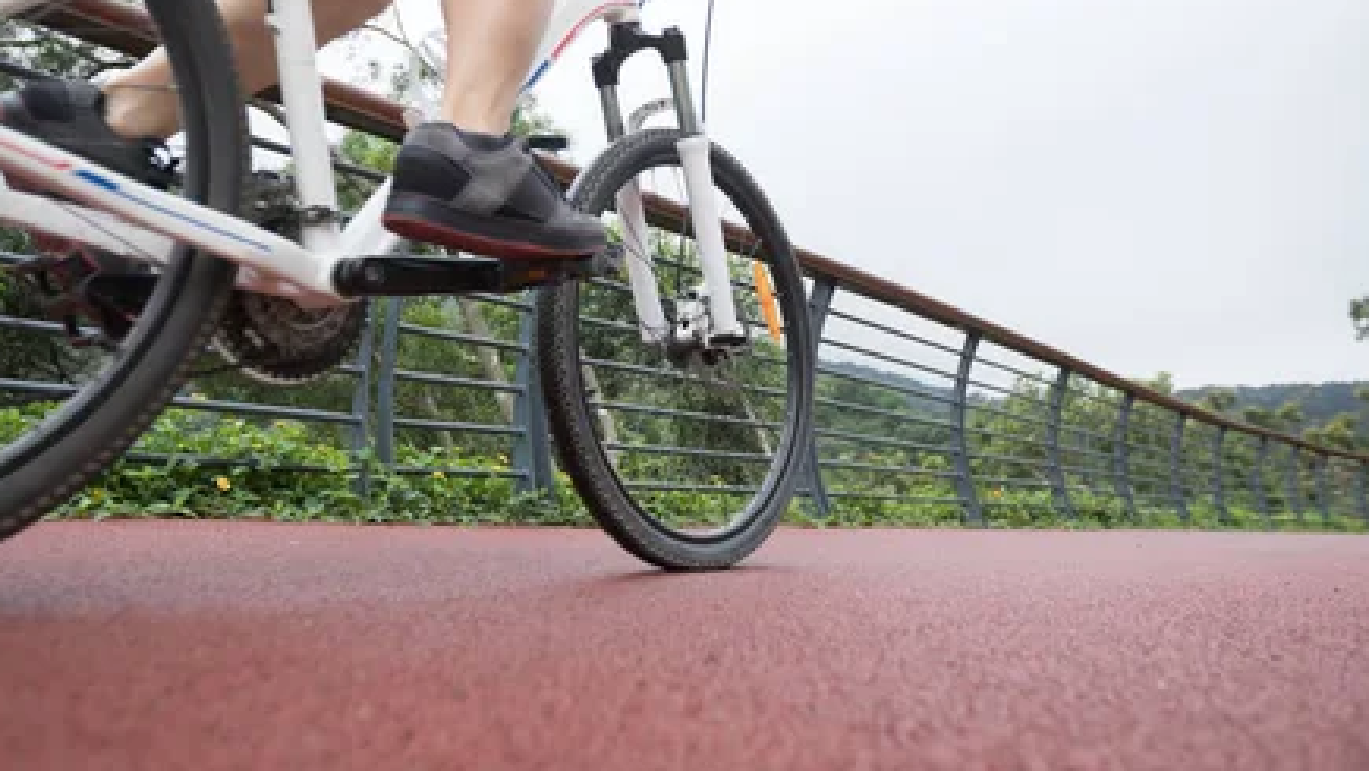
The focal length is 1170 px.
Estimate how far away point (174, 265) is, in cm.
101.4
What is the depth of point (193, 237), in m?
0.990
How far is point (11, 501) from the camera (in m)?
0.909
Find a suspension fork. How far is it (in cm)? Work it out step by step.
Pixel: (697, 187)
Edge pixels: (637, 26), (712, 338)
Span in pixels = √((712 − 637)² + (338 − 26)²) = 321 px
True span ≈ 46.5 cm
Distance from the camera = focal length × true span / span in pixels = 1170 × 46.5 / 321 = 169.5 cm
